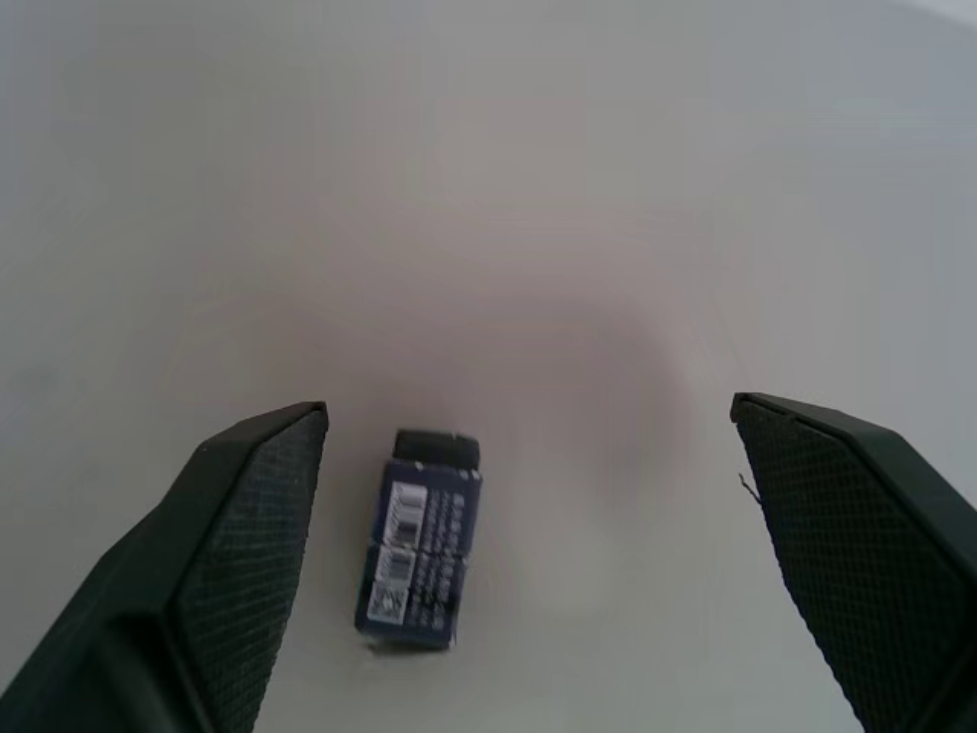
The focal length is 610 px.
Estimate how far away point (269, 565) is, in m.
0.075
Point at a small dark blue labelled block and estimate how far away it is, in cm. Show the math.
Location: (420, 544)
Edges: (402, 643), (439, 432)
Size in pixels = √((439 − 402)² + (643 − 432)²) = 214 px
Real size ≈ 3.3 cm
Depth = focal length × real size ÷ size in pixels = 610 × 3.3 ÷ 214 = 9.4 cm
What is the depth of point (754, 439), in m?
0.096
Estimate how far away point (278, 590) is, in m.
0.078
